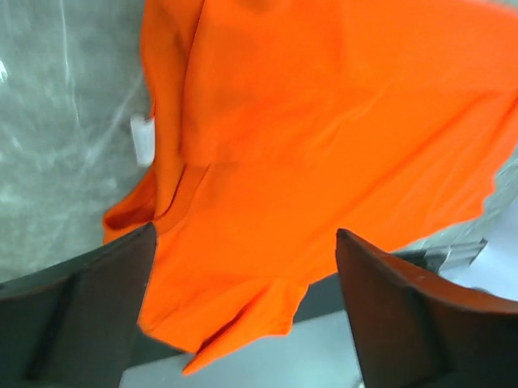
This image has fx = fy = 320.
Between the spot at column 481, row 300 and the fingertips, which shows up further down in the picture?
the spot at column 481, row 300
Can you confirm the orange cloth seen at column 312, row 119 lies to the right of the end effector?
yes
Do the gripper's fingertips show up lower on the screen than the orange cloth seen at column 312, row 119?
yes
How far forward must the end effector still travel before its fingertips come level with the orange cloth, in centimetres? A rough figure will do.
14 centimeters
